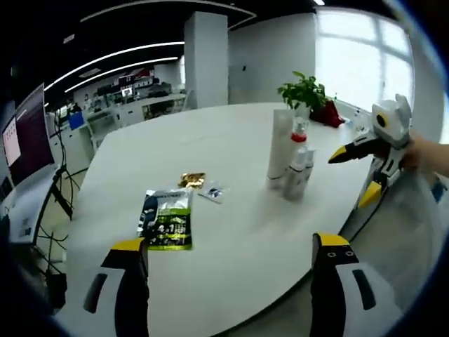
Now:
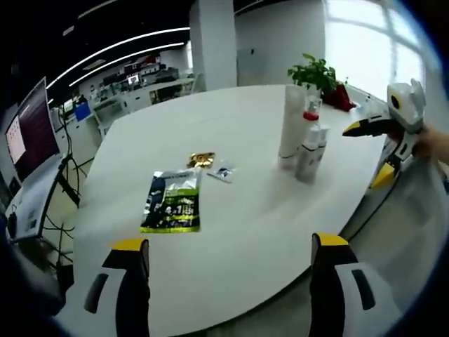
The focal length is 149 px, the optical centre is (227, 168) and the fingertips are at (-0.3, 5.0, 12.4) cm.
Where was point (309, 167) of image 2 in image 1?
[297, 187]
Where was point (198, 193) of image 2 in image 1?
[190, 213]
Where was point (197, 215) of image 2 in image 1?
[189, 234]
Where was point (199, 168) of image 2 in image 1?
[191, 188]
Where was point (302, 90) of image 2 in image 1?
[290, 114]
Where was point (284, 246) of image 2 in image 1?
[275, 262]
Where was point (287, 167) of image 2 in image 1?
[276, 187]
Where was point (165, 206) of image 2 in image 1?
[158, 225]
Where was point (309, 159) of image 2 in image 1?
[297, 180]
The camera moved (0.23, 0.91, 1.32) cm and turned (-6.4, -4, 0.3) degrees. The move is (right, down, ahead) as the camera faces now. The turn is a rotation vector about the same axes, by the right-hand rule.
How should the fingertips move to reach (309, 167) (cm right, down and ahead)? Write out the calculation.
In image 1: (297, 187)
Lens distortion: too large to triangulate
Depth ≈ 27.6 cm
Right of the camera ≈ 16.9 cm
Down from the camera ≈ -0.2 cm
From the fingertips = (right, down, depth) − fingertips = (16.9, -0.2, 27.6) − (-0.3, 5.0, 12.4) = (17.2, -5.2, 15.2) cm
Between the fingers? no
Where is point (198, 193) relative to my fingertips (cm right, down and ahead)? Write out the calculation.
In image 1: (190, 213)
Lens distortion: small
Without the rotation = (190, 213) rotated by (6.4, 4, -0.3) degrees = (202, 195)
Shift in x = 202 − 198 = 4 px, too small to triangulate
Depth ≈ 29.2 cm
Right of the camera ≈ -5.8 cm
Down from the camera ≈ 5.0 cm
From the fingertips = (right, down, depth) − fingertips = (-5.8, 5.0, 29.2) − (-0.3, 5.0, 12.4) = (-5.5, 0.0, 16.8) cm
Between the fingers? no
